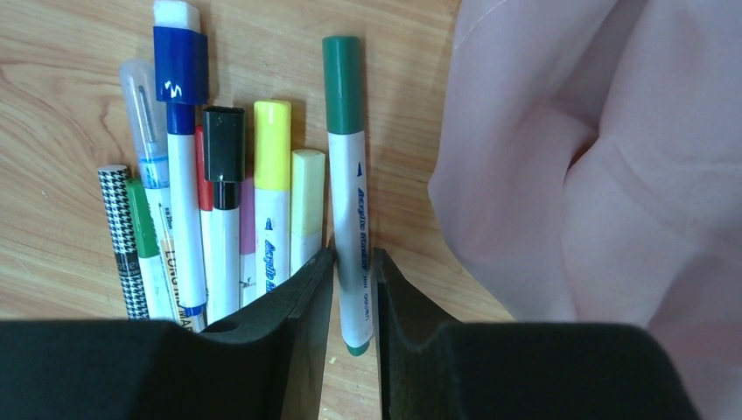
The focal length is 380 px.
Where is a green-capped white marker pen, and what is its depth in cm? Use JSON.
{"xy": [349, 175], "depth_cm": 13.2}
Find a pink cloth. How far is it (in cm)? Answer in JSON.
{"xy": [595, 175], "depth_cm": 10.0}
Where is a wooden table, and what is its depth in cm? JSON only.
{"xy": [61, 105], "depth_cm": 14.2}
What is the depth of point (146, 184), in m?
0.135
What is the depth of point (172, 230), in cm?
14.2
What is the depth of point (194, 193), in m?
0.135
